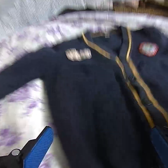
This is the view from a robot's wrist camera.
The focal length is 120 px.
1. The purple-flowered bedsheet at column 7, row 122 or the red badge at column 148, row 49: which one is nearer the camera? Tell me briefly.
Should be the purple-flowered bedsheet.
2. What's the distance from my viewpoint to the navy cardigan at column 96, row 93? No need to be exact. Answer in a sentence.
I'd say 206 millimeters.
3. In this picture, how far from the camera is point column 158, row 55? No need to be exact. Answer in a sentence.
Point column 158, row 55 sits about 252 millimeters away.
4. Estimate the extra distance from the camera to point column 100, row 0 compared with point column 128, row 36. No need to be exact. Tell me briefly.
201 millimeters more distance.
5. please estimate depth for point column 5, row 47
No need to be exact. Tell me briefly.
Roughly 420 millimeters from the viewpoint.
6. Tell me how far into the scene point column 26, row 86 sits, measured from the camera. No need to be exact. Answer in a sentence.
The depth is 237 millimeters.
